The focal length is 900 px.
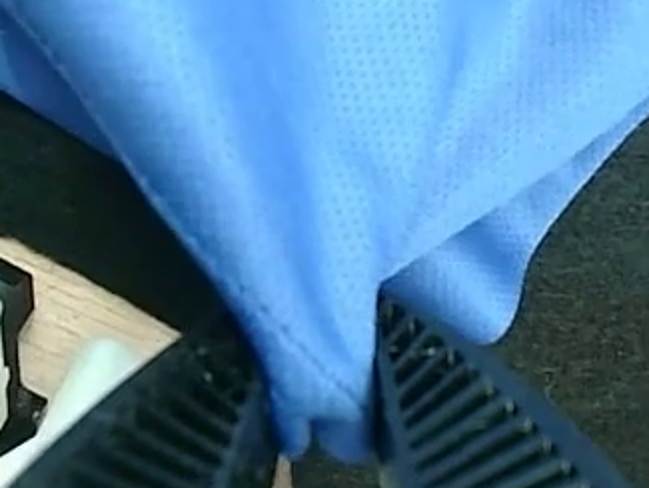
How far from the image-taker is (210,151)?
0.118 m

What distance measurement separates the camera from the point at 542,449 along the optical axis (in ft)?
0.312

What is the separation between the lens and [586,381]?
0.182 m

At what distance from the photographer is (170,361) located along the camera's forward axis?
11.1 cm

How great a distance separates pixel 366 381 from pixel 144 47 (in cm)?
5.2

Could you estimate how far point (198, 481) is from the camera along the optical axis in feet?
0.316

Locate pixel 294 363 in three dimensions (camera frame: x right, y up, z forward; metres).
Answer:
(-0.004, -0.015, 0.116)

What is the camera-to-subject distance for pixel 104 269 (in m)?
0.169

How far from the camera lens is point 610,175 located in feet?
0.528

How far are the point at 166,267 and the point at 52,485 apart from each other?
80 mm

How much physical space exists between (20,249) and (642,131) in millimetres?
113

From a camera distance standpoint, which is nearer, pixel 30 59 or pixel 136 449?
pixel 136 449

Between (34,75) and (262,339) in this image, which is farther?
(34,75)

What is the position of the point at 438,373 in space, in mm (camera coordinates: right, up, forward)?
(14, -16, 111)

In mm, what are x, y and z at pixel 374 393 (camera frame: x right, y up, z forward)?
(6, -19, 117)

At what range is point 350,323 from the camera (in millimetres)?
119

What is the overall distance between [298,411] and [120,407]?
0.080 ft

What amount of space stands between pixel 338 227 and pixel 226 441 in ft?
0.106

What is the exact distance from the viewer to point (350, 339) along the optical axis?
0.388ft

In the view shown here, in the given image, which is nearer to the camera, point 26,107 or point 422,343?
point 422,343

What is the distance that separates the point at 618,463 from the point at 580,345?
1.23 inches
